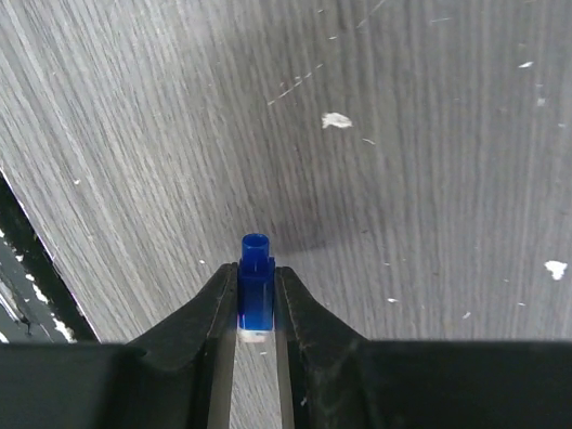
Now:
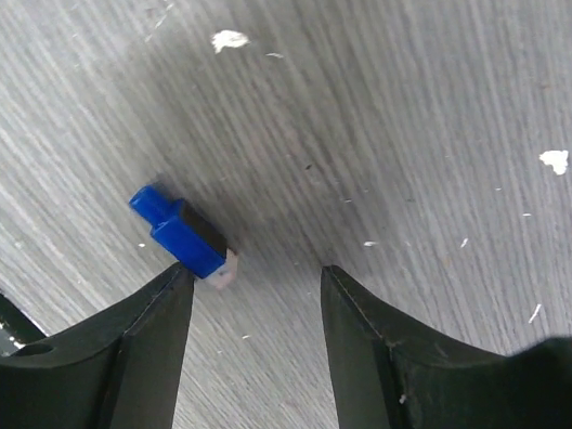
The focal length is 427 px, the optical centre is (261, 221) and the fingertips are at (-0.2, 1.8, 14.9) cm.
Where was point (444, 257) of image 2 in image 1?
[447, 323]
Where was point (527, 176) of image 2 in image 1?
[531, 275]
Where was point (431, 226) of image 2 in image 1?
[445, 297]
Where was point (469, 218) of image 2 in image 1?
[477, 298]
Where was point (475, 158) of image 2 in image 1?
[496, 254]
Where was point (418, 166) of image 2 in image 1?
[451, 250]
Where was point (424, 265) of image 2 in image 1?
[429, 326]
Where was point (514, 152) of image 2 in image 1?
[527, 256]
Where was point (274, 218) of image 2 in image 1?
[323, 265]
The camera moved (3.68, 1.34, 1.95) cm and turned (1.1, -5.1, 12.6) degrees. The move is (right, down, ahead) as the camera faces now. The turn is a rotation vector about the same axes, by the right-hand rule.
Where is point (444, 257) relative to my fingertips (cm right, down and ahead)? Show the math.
In image 1: (447, 323)
Lens distortion: small
Without the rotation = (447, 323) rotated by (-1.1, 5.1, -12.6) degrees = (515, 287)
Disparity in x = 515 - 444 = 71 px
Pixels from centre = 515 - 261 = 254 px
Depth = (focal length × move right - pixels from centre × move ahead) / disparity = (427 × 3.68 - 254 × 1.95) / 71 = (1571.36 - 495.3) / 71 = 1076.06 / 71 = 15.2 cm
Right of the camera = (x - centre x) × depth / focal length = (444 - 261) × 15.2 / 427 = 6.5 cm
Down from the camera = (y - centre y) × depth / focal length = (257 - 221) × 15.2 / 427 = 1.3 cm
Offset = (right, down, depth) - fingertips = (6.5, 1.3, 15.2) - (-0.2, 1.8, 14.9) = (6.7, -0.5, 0.3) cm
Would closing now pinch that exact spot? no
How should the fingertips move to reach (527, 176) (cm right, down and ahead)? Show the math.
In image 1: (531, 275)
Lens distortion: small
Without the rotation = (531, 275) rotated by (-1.1, 5.1, -12.6) degrees = (594, 218)
Disparity in x = 594 - 527 = 67 px
Pixels from centre = 594 - 261 = 333 px
Depth = (focal length × move right - pixels from centre × move ahead) / disparity = (427 × 3.68 - 333 × 1.95) / 67 = (1571.36 - 649.35) / 67 = 922.01 / 67 = 13.8 cm
Right of the camera = (x - centre x) × depth / focal length = (527 - 261) × 13.8 / 427 = 8.6 cm
Down from the camera = (y - centre y) × depth / focal length = (176 - 221) × 13.8 / 427 = -1.5 cm
Offset = (right, down, depth) - fingertips = (8.6, -1.5, 13.8) - (-0.2, 1.8, 14.9) = (8.8, -3.3, -1.1) cm
Would closing now pinch that exact spot? no
